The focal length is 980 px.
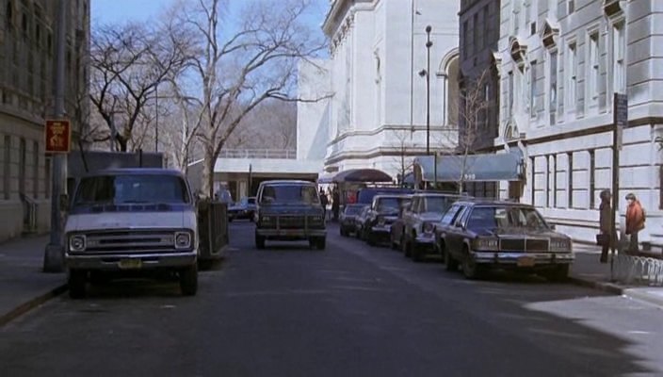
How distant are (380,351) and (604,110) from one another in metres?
21.4

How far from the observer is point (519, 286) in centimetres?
1930

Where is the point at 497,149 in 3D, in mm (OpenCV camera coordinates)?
(7412, -1743, 43812)

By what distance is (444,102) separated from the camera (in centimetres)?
6894

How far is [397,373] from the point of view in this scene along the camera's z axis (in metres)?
9.59

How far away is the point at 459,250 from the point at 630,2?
11.1 metres

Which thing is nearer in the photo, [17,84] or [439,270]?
[439,270]

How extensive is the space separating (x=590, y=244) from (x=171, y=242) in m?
19.2

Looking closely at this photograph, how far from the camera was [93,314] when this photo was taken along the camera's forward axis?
14.4 m

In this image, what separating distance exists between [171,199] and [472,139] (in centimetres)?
3194

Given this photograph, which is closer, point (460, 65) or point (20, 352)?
point (20, 352)

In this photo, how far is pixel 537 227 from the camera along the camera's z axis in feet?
68.2

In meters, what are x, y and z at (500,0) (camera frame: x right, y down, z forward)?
(7.49, -8.33, 43.56)

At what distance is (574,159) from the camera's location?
3331cm

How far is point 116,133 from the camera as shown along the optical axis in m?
38.3

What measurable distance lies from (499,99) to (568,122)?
1038 cm

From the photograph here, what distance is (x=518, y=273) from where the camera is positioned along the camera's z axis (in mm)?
22016

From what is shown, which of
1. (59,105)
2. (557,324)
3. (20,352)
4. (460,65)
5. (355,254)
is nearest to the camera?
(20,352)

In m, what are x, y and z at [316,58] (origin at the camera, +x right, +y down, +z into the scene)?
(-0.99, -8.76, 66.50)

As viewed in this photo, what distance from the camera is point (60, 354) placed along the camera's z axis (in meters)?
10.8

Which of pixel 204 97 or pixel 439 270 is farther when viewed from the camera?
pixel 204 97

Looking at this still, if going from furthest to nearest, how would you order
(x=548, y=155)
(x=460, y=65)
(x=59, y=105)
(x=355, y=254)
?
(x=460, y=65) → (x=548, y=155) → (x=355, y=254) → (x=59, y=105)

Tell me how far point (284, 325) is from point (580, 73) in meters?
22.4
